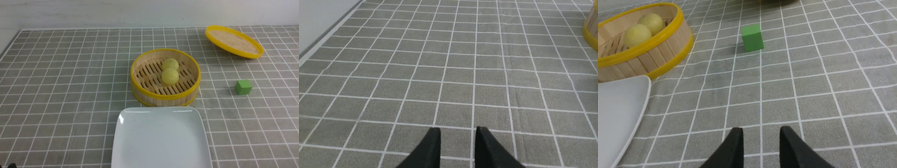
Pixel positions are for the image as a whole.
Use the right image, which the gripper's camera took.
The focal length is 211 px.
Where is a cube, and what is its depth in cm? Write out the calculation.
Location: (752, 37)
Edge pixels: (749, 25), (755, 51)
Apparent span = √((755 − 749)² + (51 − 25)²) = 27 px
Physical span ≈ 4.7 cm
Depth = focal length × physical span ÷ apparent span = 211 × 4.7 ÷ 27 = 36.7 cm
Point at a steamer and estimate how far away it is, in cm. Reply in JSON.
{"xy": [668, 44], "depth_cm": 39.0}
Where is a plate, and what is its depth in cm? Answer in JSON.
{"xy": [619, 109], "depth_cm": 34.0}
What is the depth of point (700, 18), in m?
0.561
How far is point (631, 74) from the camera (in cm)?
37.6
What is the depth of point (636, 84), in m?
0.359
